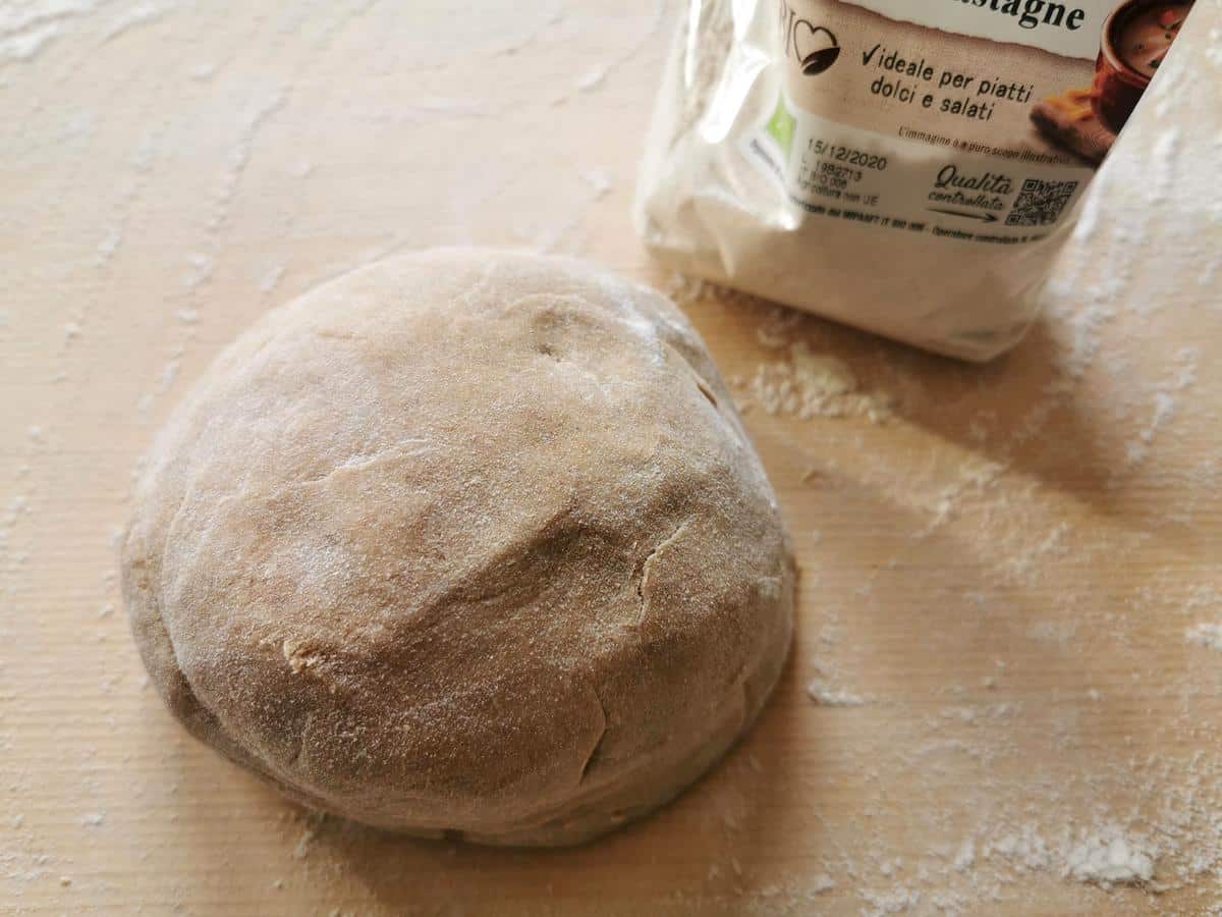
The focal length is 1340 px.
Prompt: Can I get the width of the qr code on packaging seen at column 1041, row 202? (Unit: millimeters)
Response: Maybe 12 millimeters.

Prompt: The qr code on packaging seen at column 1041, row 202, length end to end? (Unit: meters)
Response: Looks like 0.019 meters.

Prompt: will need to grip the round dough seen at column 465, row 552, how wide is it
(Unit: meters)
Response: Roughly 0.139 meters.

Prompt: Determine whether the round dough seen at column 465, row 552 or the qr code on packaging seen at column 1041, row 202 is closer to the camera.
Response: That would be the round dough.

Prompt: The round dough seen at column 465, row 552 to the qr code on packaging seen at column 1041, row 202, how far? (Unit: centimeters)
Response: ~16.3 centimeters

